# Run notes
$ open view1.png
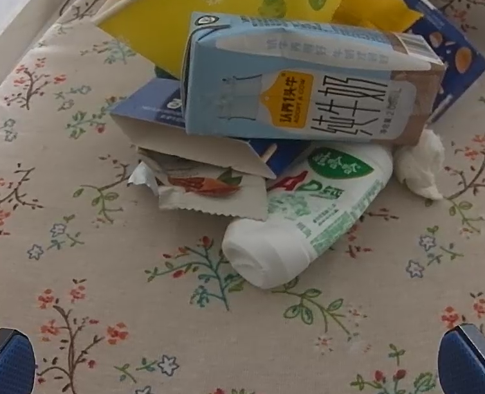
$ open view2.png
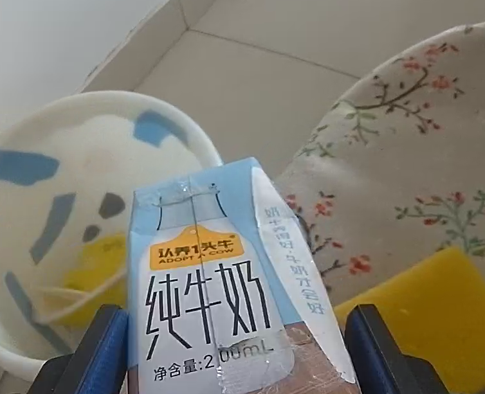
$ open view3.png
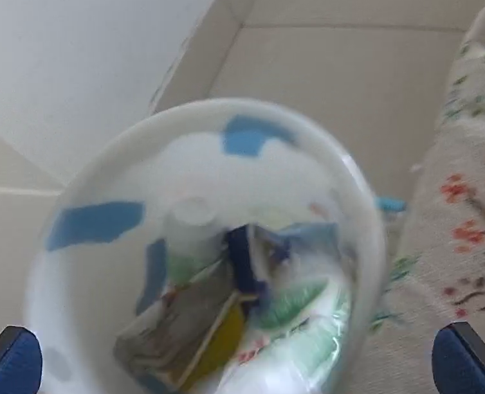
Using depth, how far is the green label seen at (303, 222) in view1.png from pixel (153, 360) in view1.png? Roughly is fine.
9 cm
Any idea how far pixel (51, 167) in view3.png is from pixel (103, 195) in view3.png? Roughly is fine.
25 cm
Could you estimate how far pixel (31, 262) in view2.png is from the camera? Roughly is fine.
34 cm
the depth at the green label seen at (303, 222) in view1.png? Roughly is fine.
21 cm
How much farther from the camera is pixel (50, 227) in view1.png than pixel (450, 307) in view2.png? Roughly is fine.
9 cm
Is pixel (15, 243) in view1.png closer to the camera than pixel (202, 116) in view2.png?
yes
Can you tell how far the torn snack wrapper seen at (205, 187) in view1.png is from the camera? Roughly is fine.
22 cm
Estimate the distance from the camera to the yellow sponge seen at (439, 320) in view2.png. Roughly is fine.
16 cm
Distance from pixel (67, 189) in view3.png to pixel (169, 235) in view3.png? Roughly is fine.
8 cm
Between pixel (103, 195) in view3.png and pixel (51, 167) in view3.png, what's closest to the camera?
pixel (103, 195) in view3.png
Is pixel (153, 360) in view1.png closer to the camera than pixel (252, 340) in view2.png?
no
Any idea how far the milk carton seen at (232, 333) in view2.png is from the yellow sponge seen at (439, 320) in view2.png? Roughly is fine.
10 cm
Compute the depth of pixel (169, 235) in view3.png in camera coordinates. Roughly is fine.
30 cm
